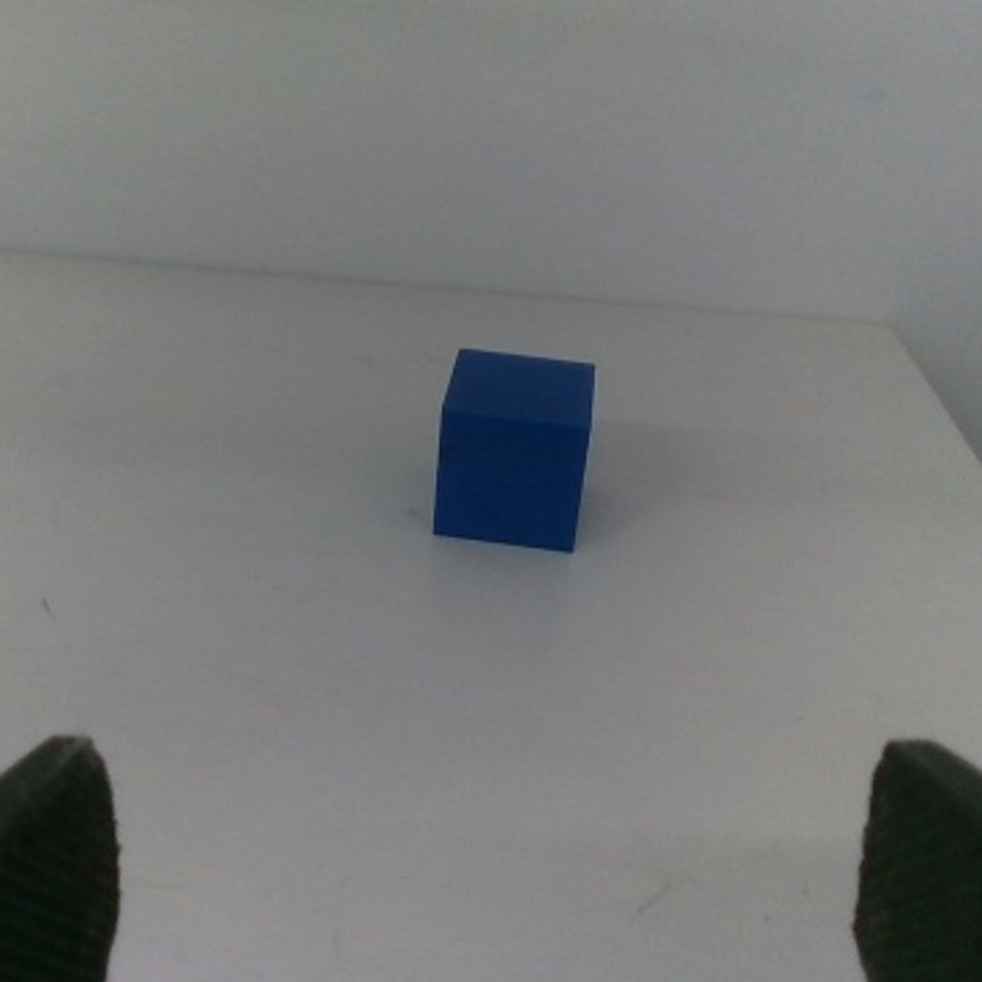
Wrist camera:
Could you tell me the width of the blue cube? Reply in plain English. 4.9 centimeters wide.
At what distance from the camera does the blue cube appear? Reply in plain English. Its depth is about 42.9 centimeters.
